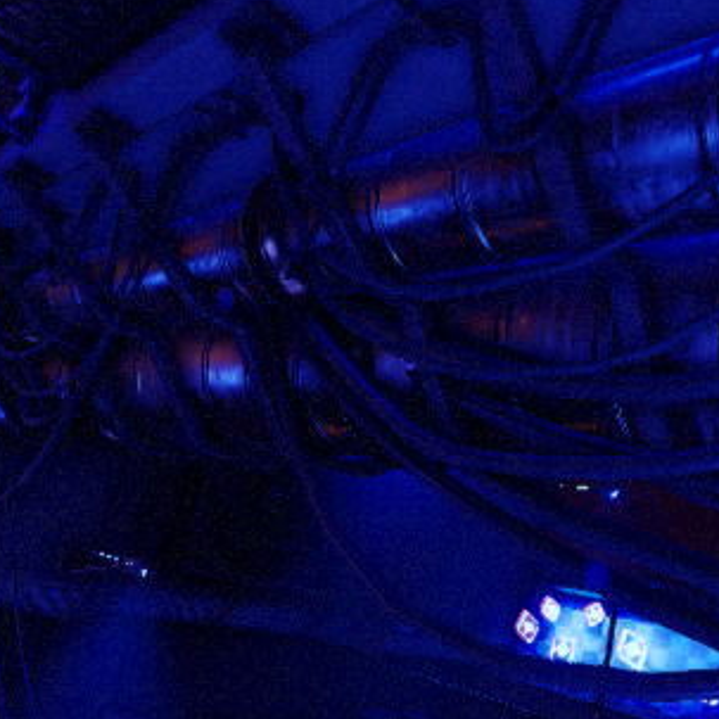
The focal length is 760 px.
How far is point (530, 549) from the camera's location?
405 centimetres

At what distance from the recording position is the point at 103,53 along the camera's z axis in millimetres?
5431

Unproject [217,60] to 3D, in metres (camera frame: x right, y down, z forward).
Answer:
(-0.84, -1.75, 4.72)

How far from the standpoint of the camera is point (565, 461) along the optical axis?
3.81m

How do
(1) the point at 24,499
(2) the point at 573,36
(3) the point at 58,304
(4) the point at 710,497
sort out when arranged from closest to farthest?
(2) the point at 573,36
(4) the point at 710,497
(3) the point at 58,304
(1) the point at 24,499

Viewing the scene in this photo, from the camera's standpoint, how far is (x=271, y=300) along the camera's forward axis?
5.64 meters

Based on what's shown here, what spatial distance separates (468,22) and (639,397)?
6.59ft

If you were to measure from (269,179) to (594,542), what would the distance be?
11.4 feet

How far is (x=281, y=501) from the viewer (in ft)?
59.4

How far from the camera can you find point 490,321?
500cm

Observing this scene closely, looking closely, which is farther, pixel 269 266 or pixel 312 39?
pixel 269 266

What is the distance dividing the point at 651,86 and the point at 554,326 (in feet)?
5.17

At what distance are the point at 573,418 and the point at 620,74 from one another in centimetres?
198

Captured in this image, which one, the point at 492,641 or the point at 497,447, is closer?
the point at 497,447

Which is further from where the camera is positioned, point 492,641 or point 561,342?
point 492,641

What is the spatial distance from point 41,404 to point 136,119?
581 centimetres

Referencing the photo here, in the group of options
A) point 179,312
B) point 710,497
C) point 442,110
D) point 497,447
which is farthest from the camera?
point 179,312

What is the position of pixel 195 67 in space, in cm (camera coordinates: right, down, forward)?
(-99, -175, 484)

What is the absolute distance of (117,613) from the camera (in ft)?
55.7

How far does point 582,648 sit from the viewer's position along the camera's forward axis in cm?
2167

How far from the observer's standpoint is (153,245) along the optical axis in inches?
229

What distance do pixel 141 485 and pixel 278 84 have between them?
13.4m

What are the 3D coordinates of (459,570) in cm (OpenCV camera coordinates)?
(296, 630, 2182)
